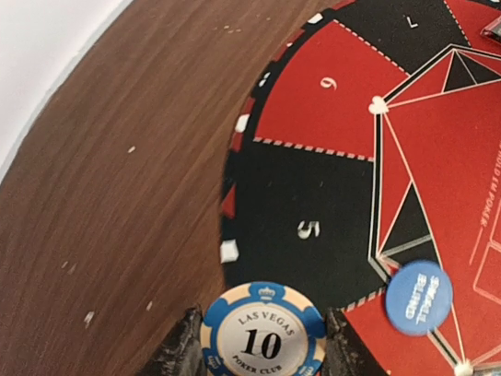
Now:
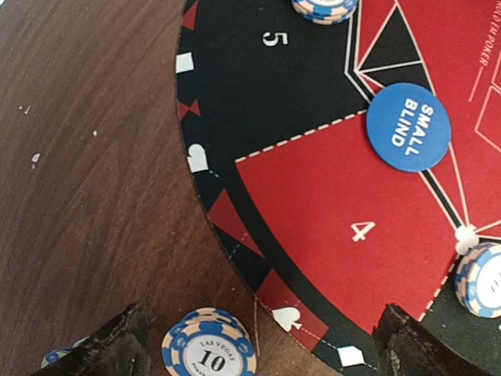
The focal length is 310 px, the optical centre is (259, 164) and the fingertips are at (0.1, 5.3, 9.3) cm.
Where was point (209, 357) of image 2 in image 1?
out of view
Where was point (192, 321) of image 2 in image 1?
out of view
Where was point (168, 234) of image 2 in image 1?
out of view
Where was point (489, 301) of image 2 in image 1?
out of view
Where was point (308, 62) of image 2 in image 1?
[337, 251]
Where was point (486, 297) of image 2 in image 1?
out of view
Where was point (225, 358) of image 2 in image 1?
out of view
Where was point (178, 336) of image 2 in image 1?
out of view
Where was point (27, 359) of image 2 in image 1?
out of view
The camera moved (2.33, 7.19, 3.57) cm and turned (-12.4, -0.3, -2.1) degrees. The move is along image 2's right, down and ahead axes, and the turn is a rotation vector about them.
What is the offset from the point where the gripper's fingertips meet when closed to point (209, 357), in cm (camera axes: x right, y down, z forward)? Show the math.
Match in image 1: out of view, so can't triangulate
Depth by eye ≈ 12.2 cm
Right of the camera ≈ -2.3 cm
Down from the camera ≈ 8.9 cm
Offset = (right, down, depth) - fingertips = (-2.3, 8.9, 12.2) - (0.1, 5.3, 9.3) = (-2.4, 3.6, 2.9) cm
If I closed now, would that point be between the fingertips? no
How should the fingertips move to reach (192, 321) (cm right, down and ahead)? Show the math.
Match in image 1: out of view, so can't triangulate
Depth by eye ≈ 13.0 cm
Right of the camera ≈ -3.1 cm
Down from the camera ≈ 7.3 cm
Offset = (right, down, depth) - fingertips = (-3.1, 7.3, 13.0) - (0.1, 5.3, 9.3) = (-3.2, 2.0, 3.7) cm
If I closed now, would that point be between the fingertips? no
